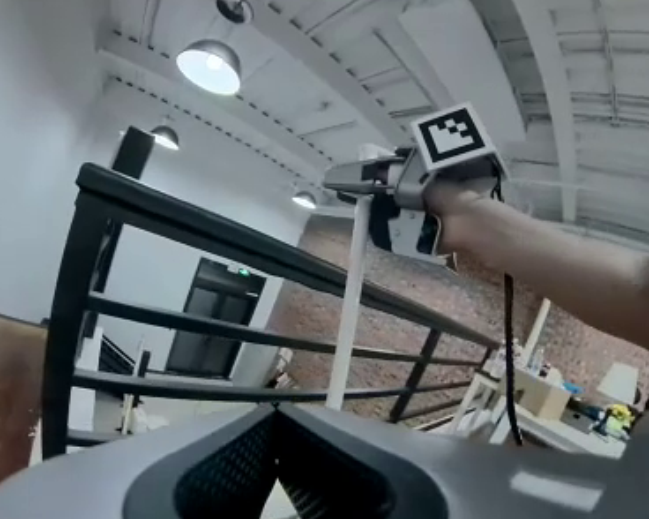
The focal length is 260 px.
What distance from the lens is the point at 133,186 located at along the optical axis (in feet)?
1.253

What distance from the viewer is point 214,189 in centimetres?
556.1

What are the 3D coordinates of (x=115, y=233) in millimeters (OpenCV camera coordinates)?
(-1086, -153, 1137)

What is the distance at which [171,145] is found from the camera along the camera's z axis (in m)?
3.672

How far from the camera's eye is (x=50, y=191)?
2914 millimetres

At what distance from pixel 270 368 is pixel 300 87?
19.739 feet

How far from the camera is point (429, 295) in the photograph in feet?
15.205

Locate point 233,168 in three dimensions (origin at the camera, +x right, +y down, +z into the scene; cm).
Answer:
(-202.0, -212.4, 573.7)

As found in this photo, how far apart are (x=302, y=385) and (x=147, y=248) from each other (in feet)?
15.308

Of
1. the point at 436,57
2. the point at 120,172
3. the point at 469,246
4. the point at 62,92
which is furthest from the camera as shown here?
the point at 62,92

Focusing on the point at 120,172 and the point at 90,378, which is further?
the point at 120,172

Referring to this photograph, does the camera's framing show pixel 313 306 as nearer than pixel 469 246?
No

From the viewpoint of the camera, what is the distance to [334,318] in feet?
19.369

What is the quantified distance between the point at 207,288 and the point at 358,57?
5.765 metres

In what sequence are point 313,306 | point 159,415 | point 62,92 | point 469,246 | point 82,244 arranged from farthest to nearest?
1. point 313,306
2. point 159,415
3. point 62,92
4. point 82,244
5. point 469,246

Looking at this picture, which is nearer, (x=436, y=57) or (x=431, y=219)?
(x=431, y=219)

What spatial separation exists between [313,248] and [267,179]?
7.048 ft

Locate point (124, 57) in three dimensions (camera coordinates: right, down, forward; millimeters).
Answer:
(-2583, -2896, 2552)

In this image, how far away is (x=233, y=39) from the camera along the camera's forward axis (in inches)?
97.23

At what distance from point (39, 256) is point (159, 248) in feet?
8.055

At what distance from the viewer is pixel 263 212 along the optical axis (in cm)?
652.3

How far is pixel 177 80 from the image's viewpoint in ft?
10.219

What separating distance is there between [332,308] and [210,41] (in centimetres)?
534.2
